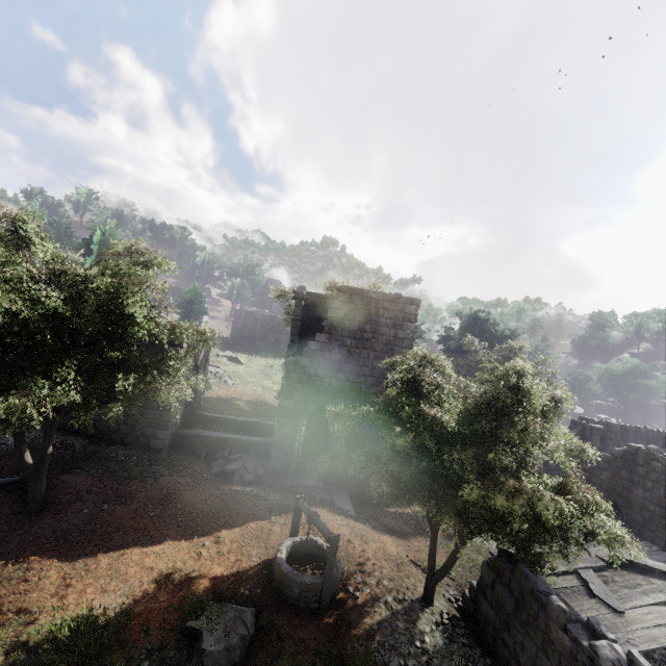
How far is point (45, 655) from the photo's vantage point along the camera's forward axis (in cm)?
602

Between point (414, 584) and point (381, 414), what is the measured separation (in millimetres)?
5601

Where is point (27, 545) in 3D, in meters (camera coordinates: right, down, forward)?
(-7.83, 5.46, 8.54)

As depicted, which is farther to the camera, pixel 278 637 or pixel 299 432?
pixel 299 432

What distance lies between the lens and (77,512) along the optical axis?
32.3 feet

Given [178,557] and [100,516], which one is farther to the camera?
[100,516]

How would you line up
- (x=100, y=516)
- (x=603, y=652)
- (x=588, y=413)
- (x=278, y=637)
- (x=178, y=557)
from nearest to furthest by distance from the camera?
(x=603, y=652), (x=278, y=637), (x=178, y=557), (x=100, y=516), (x=588, y=413)

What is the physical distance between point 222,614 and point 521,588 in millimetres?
7191

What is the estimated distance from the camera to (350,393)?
16094 mm

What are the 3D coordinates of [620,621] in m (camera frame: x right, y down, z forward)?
(7.41, 7.43, 8.57)

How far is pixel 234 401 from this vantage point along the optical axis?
83.4ft

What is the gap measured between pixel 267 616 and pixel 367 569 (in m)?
3.36

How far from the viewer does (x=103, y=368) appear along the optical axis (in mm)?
10008

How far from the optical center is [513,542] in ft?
28.9

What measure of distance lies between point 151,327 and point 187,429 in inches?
421

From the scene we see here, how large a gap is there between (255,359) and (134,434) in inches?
1196

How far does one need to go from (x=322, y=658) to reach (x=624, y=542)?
7.88 meters

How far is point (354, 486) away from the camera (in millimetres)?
16219

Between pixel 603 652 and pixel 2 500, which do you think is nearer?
pixel 603 652

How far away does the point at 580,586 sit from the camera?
9.83 metres

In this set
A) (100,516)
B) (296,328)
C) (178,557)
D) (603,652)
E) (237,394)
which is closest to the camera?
(603,652)

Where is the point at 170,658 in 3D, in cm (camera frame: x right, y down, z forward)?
(-342, 683, 700)

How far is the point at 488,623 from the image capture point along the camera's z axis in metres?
8.94
